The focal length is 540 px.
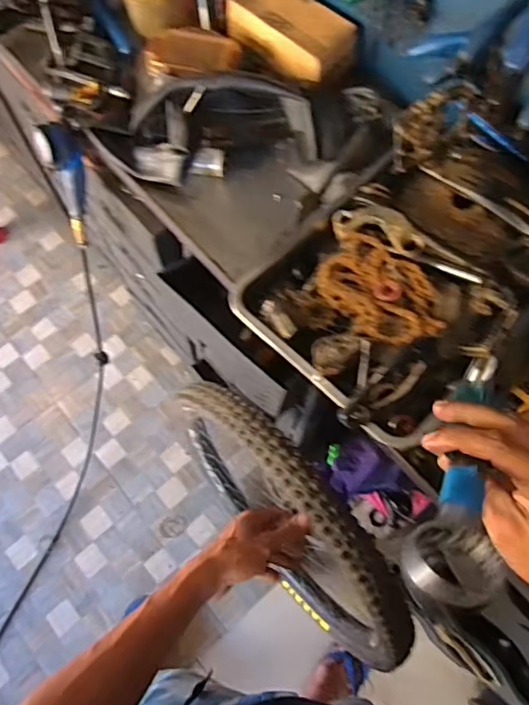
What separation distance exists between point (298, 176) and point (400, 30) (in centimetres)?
25.4

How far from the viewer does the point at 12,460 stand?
4.961 feet

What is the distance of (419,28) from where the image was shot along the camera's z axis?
2.525ft

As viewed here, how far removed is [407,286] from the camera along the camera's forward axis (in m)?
0.66

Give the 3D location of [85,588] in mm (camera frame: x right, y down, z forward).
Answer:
(-458, 605, 1388)

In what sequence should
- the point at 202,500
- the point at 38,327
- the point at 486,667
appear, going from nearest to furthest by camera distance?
1. the point at 486,667
2. the point at 202,500
3. the point at 38,327

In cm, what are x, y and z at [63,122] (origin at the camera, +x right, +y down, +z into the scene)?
(-30.9, -35.4, 83.5)

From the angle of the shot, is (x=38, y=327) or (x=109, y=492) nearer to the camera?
(x=109, y=492)

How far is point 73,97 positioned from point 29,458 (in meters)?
1.03

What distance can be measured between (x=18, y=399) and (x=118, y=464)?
367 millimetres

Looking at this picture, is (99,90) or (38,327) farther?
(38,327)

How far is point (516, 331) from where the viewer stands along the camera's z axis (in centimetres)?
64.1

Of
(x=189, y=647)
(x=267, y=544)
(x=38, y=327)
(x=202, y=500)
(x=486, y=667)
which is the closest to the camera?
(x=267, y=544)

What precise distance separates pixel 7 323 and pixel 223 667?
115.0 centimetres

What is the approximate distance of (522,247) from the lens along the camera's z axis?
0.66 m

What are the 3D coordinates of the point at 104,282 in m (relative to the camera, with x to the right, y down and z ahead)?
(-0.515, -0.226, 1.751)

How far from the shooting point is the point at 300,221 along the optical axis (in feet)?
2.64

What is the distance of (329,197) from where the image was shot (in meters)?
0.80

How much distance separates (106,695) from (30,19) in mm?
1010

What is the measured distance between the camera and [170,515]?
145.3cm

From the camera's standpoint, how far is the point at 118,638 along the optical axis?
487 millimetres

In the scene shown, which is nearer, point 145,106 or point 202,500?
point 145,106

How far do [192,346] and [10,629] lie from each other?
0.84 m
